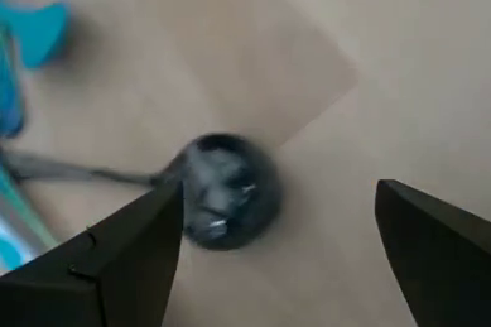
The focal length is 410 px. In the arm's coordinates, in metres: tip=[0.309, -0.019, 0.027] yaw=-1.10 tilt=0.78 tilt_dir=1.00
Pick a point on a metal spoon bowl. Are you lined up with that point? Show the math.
Metal spoon bowl: pixel (227, 190)
Where the gripper would land if lowered vertically: (308, 205)
Offset right in the image ≈ -0.021 m
Offset up in the image ≈ 0.004 m
Image right, in the arm's axes = (cos(yaw), sin(yaw)) = (cos(-1.10), sin(-1.10)) = (0.454, -0.891)
Image up, in the arm's axes = (-sin(yaw), cos(yaw)) = (0.891, 0.454)
Move = offset right × image right + offset up × image up = -0.021 × (0.454, -0.891) + 0.004 × (0.891, 0.454) = (-0.006, 0.021) m
Target = tip + move = (0.309, -0.019) + (-0.006, 0.021) = (0.303, 0.002) m
Distance to move = √((-0.006)² + 0.021²) = 0.022 m
Lined up (within 0.02 m)? 0.022 ≥ 0.02, so no
